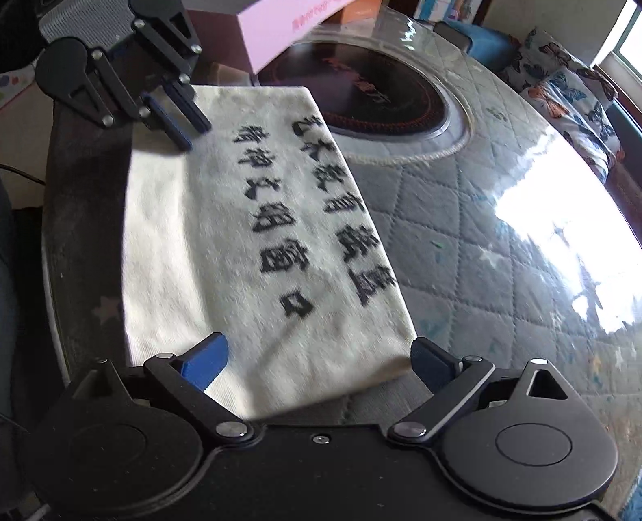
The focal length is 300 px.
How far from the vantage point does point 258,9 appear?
20.9cm

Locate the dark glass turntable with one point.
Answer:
(377,94)

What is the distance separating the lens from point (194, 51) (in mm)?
173

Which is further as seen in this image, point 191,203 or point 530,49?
point 530,49

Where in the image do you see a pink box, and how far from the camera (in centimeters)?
[279, 34], 25.8 centimeters

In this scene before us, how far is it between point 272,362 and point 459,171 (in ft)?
0.772

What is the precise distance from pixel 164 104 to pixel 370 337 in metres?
0.232

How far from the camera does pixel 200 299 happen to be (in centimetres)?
15.7

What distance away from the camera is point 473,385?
0.074 meters

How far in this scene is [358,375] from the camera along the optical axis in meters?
0.152

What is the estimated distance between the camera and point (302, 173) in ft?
0.687

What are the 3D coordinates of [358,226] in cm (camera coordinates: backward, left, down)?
(-19.4, -2.4, -2.2)

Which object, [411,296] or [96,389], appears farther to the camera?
[411,296]

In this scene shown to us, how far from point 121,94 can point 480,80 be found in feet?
1.653

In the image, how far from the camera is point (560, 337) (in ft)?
0.663

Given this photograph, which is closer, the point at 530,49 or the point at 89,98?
the point at 89,98

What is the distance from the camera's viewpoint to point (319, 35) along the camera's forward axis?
1.180ft

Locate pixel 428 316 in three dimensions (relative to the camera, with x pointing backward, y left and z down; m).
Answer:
(-0.189, -0.070, 0.036)

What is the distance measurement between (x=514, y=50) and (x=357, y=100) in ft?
5.776
